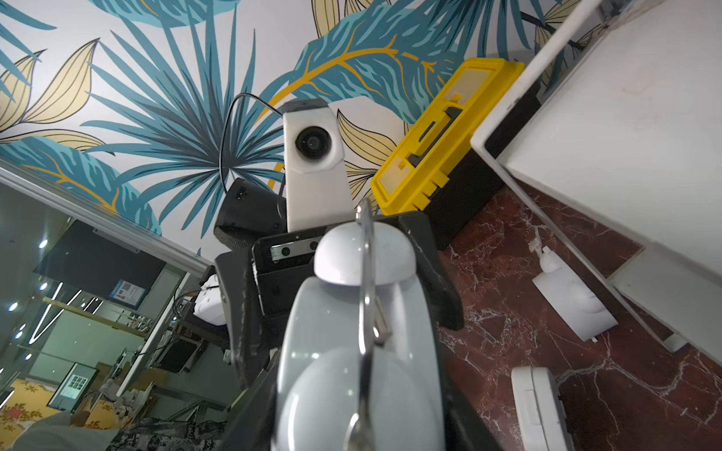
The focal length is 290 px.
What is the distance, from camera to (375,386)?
2.73 inches

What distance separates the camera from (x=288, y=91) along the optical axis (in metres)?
0.587

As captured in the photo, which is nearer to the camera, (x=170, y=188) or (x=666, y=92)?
(x=666, y=92)

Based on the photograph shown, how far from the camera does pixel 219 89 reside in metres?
0.561

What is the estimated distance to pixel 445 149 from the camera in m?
0.541

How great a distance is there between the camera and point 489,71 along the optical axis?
0.528 metres

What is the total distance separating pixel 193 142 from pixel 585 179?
665 millimetres

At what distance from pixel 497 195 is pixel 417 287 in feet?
1.929

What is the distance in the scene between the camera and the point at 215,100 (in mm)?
568

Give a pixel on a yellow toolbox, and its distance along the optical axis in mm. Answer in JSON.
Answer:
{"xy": [441, 139], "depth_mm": 537}

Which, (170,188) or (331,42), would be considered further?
(170,188)

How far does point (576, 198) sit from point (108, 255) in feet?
3.193

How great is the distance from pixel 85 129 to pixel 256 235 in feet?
1.846

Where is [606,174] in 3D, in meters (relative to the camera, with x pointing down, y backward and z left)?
(-0.021, -0.126, -0.106)

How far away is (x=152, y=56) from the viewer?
0.514 metres

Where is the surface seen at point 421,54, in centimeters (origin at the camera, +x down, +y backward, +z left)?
(-34.0, -60.8, -12.8)

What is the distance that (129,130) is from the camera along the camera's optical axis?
0.564 m

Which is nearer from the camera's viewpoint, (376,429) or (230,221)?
(376,429)
